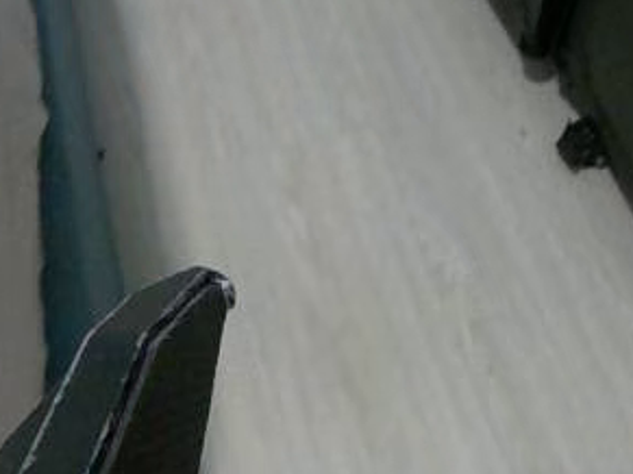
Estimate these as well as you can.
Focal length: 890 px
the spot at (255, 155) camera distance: 1028 millimetres
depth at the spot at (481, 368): 875 millimetres
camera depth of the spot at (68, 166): 796 millimetres
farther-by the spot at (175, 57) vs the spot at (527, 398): 257 millimetres
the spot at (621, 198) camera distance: 974 millimetres
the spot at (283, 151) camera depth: 1031 millimetres
